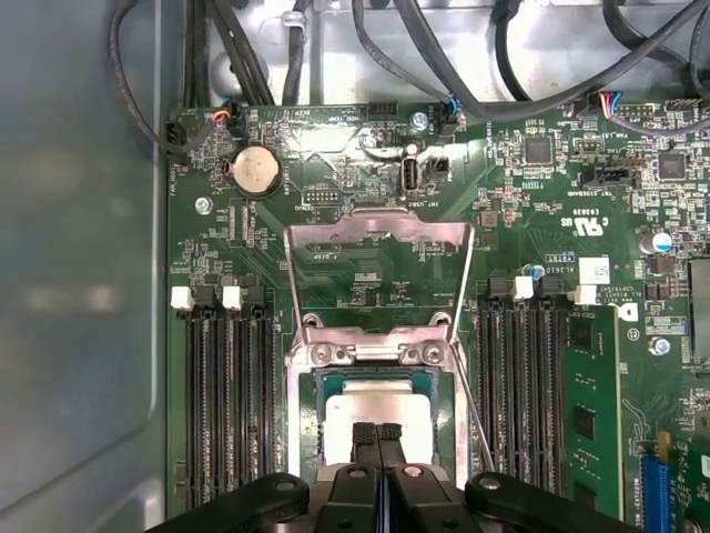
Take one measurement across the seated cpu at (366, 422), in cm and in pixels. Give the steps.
Real size ~ 4.4 cm
Endpoints: (322, 423), (432, 422)
Apparent size = sqrt((432 - 322)**2 + (423 - 422)**2) = 110 px
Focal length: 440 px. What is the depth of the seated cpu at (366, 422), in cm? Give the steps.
Distance from the camera = focal length * real size / apparent size = 440 * 4.4 / 110 = 17.6 cm
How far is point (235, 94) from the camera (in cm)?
20.9
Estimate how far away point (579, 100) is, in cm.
19.1
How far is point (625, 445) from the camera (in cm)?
18.4
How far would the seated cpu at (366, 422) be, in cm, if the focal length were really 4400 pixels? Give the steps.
Distance from the camera = focal length * real size / apparent size = 4400 * 4.4 / 110 = 176.0 cm
